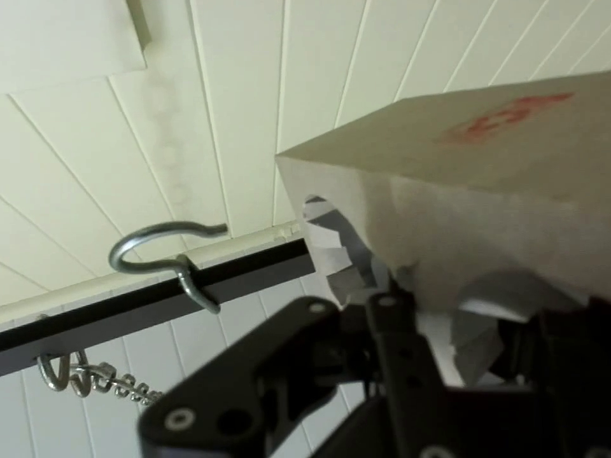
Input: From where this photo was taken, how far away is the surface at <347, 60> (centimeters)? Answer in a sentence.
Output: The surface at <347, 60> has a depth from the camera of 52.3 cm.
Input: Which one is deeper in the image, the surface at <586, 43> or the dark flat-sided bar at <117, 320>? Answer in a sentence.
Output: Looking at the dark flat-sided bar at <117, 320> and the surface at <586, 43>, the one further back is the surface at <586, 43>.
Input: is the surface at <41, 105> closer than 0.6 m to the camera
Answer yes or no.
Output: yes
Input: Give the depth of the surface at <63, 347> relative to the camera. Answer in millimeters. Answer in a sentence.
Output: Seen from the camera, the surface at <63, 347> lies at a depth of 269 mm.
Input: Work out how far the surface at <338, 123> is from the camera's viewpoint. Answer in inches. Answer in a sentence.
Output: From the viewpoint of this photo, the surface at <338, 123> is 25.0 in away.
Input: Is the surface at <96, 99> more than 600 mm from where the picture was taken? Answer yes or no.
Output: no
